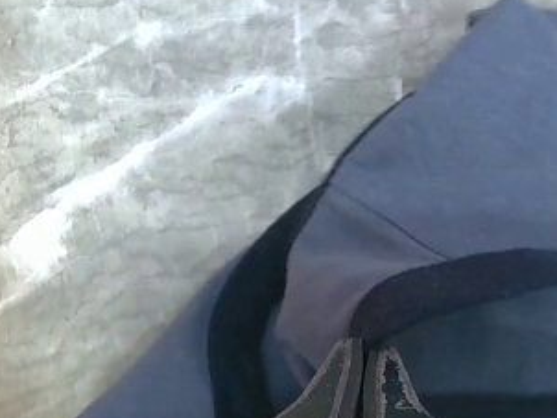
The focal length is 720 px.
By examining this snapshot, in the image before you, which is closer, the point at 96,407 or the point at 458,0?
the point at 96,407

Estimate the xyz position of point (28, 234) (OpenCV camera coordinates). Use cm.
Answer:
(-6.7, 0.8, 21.0)

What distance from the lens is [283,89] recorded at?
23.4cm

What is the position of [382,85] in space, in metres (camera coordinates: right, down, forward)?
(0.035, -0.041, 0.245)

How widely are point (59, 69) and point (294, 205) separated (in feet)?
0.251

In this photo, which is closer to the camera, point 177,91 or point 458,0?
point 177,91

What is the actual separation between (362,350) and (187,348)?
0.299ft

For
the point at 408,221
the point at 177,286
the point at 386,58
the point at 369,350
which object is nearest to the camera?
the point at 369,350

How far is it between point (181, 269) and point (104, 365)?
3.5cm

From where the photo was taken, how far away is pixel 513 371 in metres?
0.211

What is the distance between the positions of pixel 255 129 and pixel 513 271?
0.099 metres

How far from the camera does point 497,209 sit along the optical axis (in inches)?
7.77

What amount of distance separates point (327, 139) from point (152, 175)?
0.057m

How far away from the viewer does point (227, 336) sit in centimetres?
21.2

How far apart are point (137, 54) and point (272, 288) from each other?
7.7 cm

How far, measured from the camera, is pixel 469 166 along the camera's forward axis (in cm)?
20.4

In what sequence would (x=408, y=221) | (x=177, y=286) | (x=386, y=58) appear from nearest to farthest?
1. (x=408, y=221)
2. (x=177, y=286)
3. (x=386, y=58)

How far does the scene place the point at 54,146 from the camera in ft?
0.697

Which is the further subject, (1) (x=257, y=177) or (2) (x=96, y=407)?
(1) (x=257, y=177)

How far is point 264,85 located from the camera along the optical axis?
0.232 meters

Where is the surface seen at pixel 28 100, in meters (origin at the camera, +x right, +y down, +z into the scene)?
(-0.066, -0.029, 0.211)

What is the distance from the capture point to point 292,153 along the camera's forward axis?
23.4 centimetres

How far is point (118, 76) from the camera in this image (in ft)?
0.717
